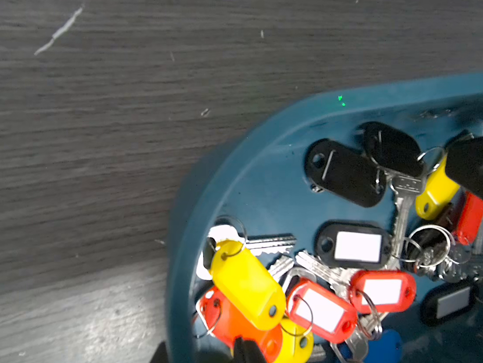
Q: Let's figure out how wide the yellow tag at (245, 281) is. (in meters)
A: 0.019 m
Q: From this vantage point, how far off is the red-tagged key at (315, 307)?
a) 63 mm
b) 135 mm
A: b) 135 mm
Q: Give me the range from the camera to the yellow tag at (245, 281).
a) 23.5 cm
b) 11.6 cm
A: b) 11.6 cm
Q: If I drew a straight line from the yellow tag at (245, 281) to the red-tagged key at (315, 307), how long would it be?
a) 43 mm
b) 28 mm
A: a) 43 mm
